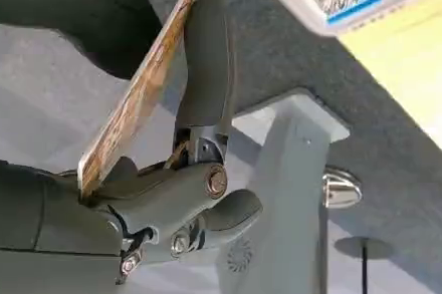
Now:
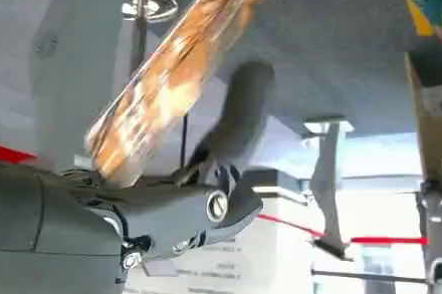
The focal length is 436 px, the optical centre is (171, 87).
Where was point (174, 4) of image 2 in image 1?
[357, 191]
